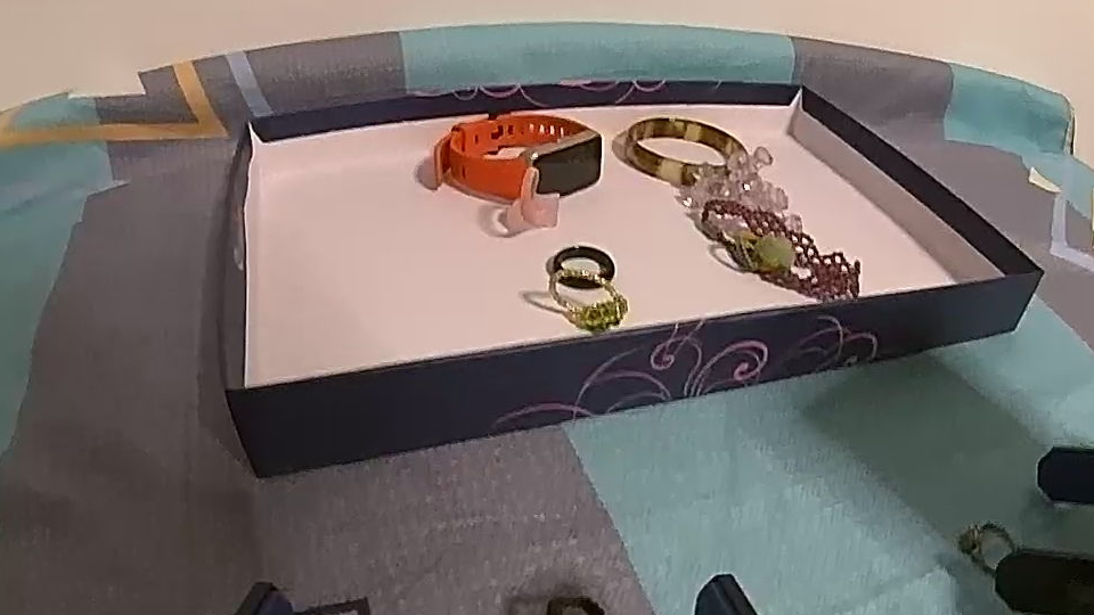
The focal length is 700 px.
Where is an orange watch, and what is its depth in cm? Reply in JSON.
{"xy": [560, 164], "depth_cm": 27.2}
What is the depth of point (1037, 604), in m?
0.133
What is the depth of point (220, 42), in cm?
32.4
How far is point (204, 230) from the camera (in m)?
0.269
